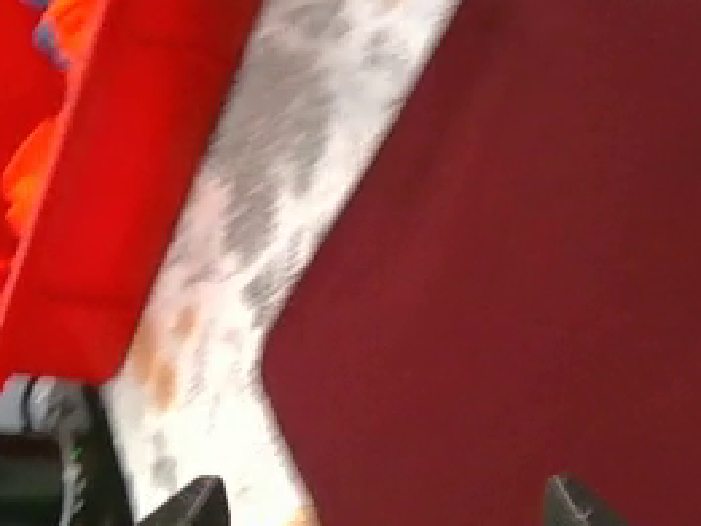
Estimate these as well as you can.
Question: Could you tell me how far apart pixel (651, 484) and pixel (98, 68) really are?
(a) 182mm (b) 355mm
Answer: b

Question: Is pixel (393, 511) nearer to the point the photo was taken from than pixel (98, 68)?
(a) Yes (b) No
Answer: a

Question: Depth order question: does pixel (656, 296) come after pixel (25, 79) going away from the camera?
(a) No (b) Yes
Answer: a

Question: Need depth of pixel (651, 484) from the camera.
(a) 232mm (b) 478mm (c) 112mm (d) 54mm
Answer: a

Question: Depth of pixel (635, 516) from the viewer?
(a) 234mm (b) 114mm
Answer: a

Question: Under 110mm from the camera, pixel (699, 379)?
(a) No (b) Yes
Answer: a

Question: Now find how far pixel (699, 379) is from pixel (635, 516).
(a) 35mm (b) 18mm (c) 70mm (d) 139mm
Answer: a

